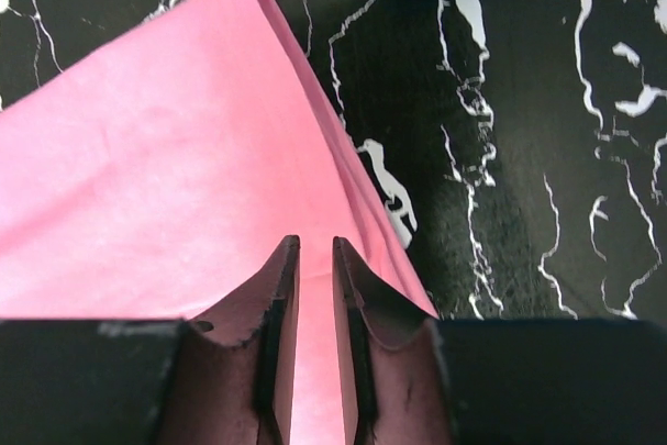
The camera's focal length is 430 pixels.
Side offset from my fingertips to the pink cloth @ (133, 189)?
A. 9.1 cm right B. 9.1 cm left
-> B. 9.1 cm left
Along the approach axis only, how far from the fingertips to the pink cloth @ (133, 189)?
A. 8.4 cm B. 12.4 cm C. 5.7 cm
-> C. 5.7 cm
